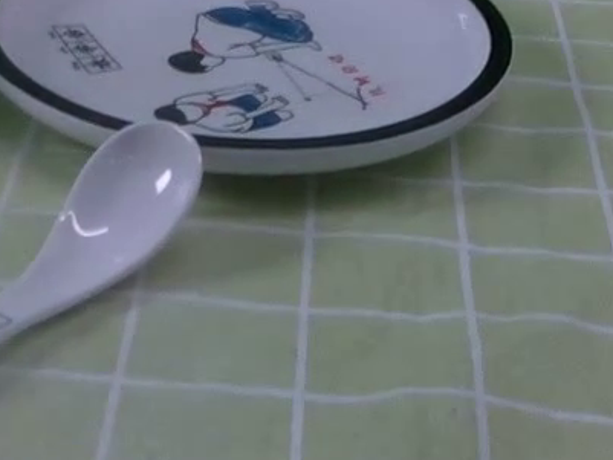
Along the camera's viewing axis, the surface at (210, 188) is 0.448 m out.
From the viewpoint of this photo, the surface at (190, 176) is 0.407 m away.
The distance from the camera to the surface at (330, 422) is 0.350 m.
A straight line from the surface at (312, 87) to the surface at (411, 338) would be 0.143 m long.
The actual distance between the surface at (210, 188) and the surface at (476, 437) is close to 0.140 m.
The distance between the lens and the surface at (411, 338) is 0.385 m.
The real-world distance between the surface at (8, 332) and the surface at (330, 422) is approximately 0.088 m.
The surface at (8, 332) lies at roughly 0.362 m from the camera.
